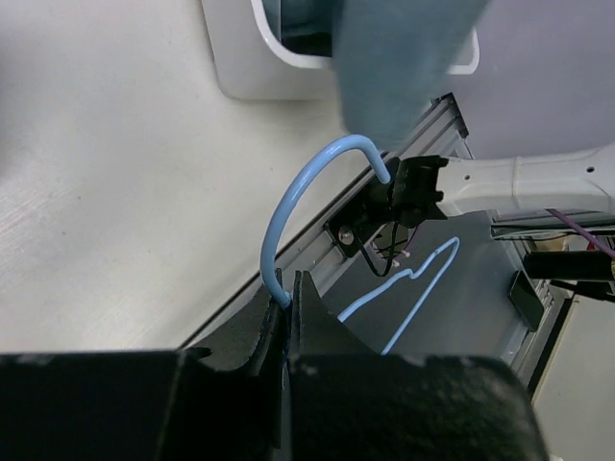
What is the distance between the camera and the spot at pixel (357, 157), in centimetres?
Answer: 61.3
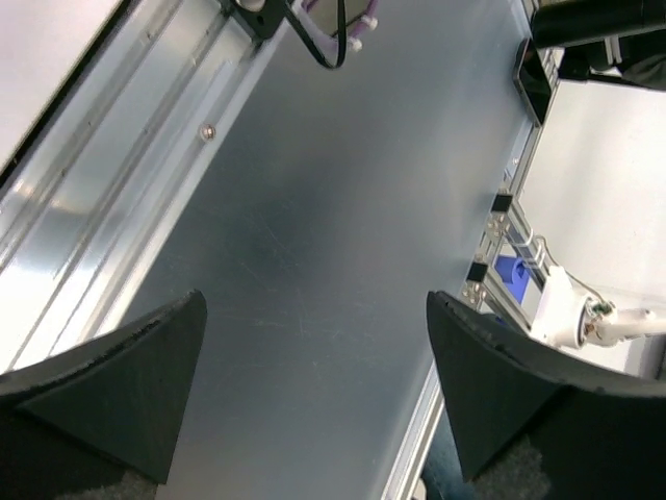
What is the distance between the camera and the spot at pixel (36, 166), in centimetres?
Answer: 22.2
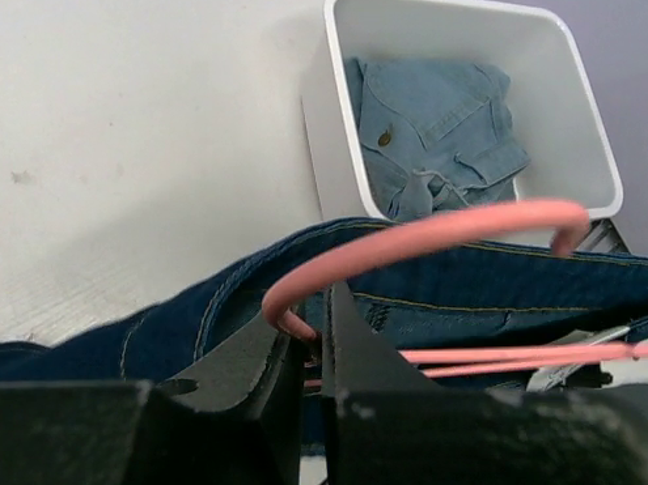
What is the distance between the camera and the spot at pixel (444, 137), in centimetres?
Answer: 60.5
